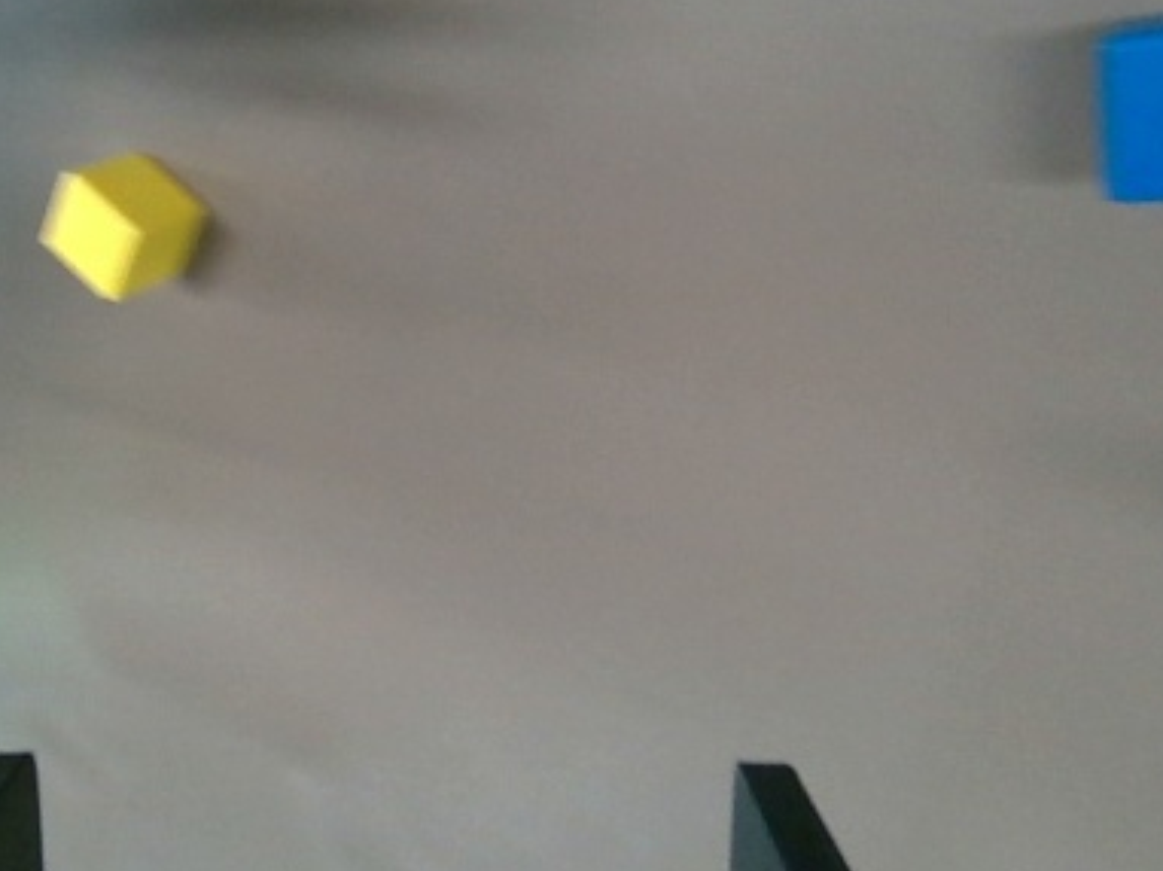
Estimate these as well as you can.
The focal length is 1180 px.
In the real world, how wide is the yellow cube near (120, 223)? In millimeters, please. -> approximately 76 mm
